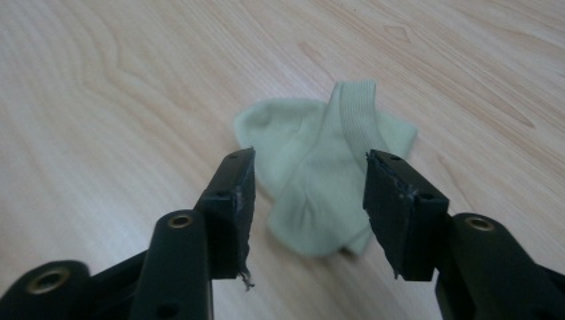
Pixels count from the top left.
**Question:** Depth estimate for the crumpled pale green sock at (320, 174), please. Measure in cm.
**Answer:** I'd say 15.0 cm.

**Question:** Depth estimate for pixel (424, 50), please. Measure in cm.
**Answer:** I'd say 19.7 cm.

**Question:** Depth estimate for pixel (371, 34), please. Measure in cm.
**Answer:** I'd say 20.4 cm.

**Question:** Depth estimate for pixel (421, 255), please. Measure in cm.
**Answer:** I'd say 7.6 cm.

